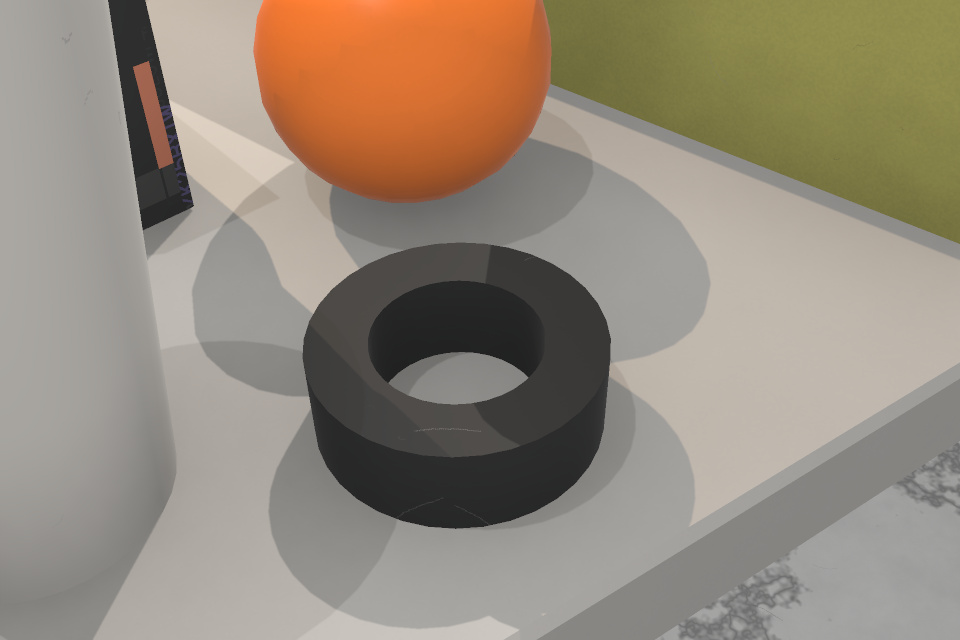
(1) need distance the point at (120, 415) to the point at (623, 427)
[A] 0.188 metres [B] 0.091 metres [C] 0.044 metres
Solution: B
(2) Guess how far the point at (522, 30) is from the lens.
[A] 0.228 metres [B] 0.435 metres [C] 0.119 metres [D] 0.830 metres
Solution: A
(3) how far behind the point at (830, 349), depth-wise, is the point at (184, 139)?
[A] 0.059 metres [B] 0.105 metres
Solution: A
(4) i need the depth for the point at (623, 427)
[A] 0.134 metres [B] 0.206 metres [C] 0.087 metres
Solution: B
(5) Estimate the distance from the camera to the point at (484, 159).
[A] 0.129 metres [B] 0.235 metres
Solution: B
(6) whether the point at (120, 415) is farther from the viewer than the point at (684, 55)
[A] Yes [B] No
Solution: B
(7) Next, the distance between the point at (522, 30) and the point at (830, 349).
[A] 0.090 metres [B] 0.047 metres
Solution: A
